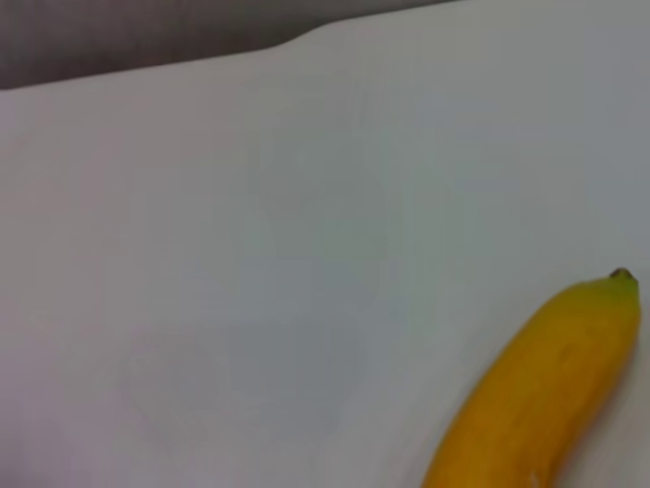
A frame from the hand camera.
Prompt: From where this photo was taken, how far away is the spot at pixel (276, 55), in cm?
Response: Estimated at 44.8 centimeters.

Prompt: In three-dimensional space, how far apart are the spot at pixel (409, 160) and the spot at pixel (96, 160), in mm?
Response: That's roughly 207 millimeters.

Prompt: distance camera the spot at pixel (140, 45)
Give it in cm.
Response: I'd estimate 50.3 centimeters.

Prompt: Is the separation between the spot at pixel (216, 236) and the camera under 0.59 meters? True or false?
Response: True

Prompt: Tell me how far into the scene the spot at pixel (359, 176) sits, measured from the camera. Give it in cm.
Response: 36.2 centimeters from the camera.

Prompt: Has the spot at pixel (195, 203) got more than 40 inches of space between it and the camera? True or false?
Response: False

